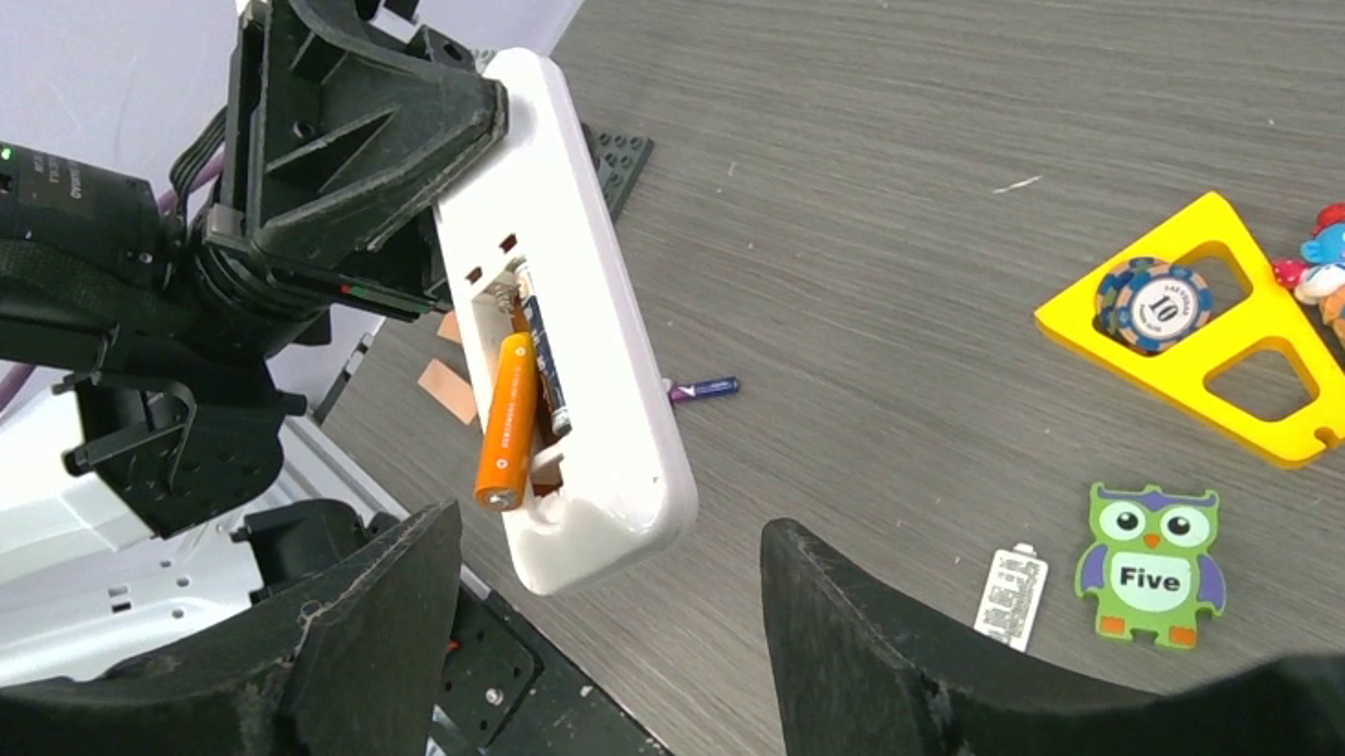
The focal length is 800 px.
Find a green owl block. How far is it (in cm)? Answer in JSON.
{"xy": [1151, 577], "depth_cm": 34.0}
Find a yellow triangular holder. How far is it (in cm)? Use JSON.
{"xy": [1263, 325], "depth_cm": 34.9}
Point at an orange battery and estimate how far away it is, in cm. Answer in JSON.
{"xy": [512, 408], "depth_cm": 17.6}
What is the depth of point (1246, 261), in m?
0.360
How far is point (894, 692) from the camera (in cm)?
7.5
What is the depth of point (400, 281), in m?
0.244
